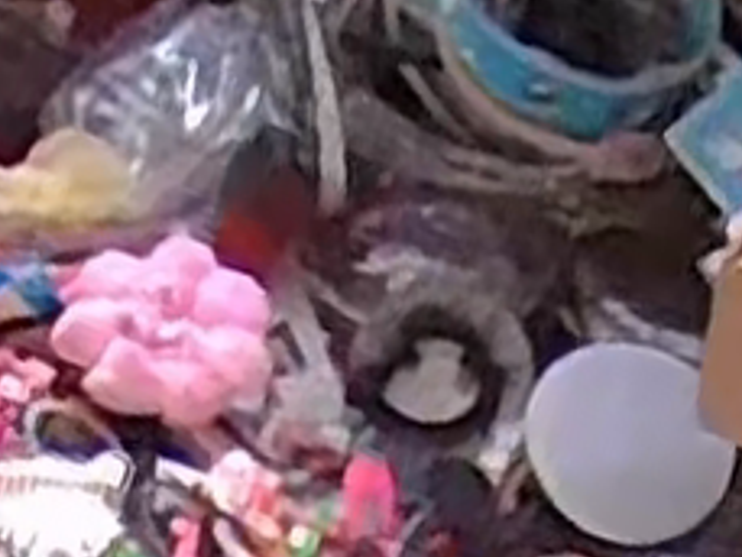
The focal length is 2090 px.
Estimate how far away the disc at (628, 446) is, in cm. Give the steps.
Endpoints: (523, 450), (735, 450)
Physical size ≈ 9.4 cm
Size in pixels = 735 − 523 = 212 px
Distance from the camera = focal length × physical size / size in pixels = 2090 × 9.4 / 212 = 92.7 cm
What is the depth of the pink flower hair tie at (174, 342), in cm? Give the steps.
Endpoints: (49, 331), (271, 331)
Physical size ≈ 10.3 cm
Size in pixels = 271 − 49 = 222 px
Distance from the camera = focal length × physical size / size in pixels = 2090 × 10.3 / 222 = 97.0 cm
